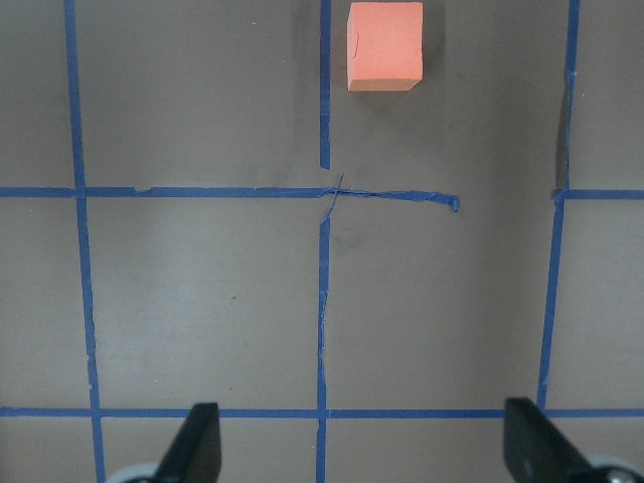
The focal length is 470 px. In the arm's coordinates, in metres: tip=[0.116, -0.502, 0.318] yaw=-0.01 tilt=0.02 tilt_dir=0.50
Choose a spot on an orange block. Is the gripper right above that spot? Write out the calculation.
Orange block: pixel (383, 29)
Where the gripper would land: (333, 269)
Offset right in the image ≈ 0.044 m
Offset up in the image ≈ 0.211 m
Image right, in the arm's axes = (cos(yaw), sin(yaw)) = (cos(-0.01), sin(-0.01)) = (1.000, -0.010)
Image up, in the arm's axes = (-sin(yaw), cos(yaw)) = (0.010, 1.000)
Move = offset right * image right + offset up * image up = 0.044 * (1.000, -0.010) + 0.211 * (0.010, 1.000) = (0.046, 0.211) m
Target = tip + move = (0.116, -0.502) + (0.046, 0.211) = (0.162, -0.291) m
Distance to move = sqrt(0.046^2 + 0.211^2) = 0.216 m
Lined up (within 0.02 m)? 0.216 >= 0.02, so no
